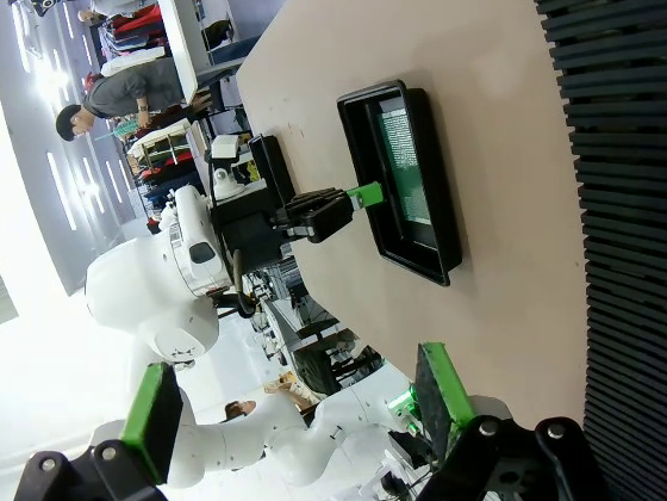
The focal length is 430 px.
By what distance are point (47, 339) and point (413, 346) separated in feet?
14.225

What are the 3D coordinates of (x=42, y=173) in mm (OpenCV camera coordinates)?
(-3265, -867, 4016)

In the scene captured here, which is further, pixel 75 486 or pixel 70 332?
pixel 70 332

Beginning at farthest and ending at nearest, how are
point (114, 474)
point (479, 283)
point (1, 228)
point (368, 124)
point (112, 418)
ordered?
point (112, 418), point (1, 228), point (368, 124), point (479, 283), point (114, 474)

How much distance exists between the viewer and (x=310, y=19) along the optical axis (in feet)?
1.620

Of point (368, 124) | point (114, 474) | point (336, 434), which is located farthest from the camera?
point (336, 434)

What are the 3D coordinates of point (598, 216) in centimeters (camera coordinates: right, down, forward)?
(15.1, -1.9, 21.3)

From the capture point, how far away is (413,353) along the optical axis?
60.3 cm

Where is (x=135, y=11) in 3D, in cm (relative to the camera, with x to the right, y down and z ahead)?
(-237.9, -290.4, 427.2)

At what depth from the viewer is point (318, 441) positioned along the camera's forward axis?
0.924 meters

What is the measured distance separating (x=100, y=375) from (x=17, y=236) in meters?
1.647

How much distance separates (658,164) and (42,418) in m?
5.080

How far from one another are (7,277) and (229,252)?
4330 millimetres

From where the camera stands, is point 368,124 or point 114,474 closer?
point 114,474

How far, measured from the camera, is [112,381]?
12.834 feet

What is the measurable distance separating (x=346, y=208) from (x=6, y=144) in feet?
14.351

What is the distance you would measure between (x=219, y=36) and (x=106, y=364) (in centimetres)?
358.4

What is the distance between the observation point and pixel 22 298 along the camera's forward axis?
3498 millimetres

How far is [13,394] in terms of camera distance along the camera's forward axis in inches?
136.96

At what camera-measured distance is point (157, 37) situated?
4.745 metres

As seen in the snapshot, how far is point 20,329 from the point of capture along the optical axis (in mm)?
3502

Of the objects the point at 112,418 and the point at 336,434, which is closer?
the point at 336,434

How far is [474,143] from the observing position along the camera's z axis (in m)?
0.323
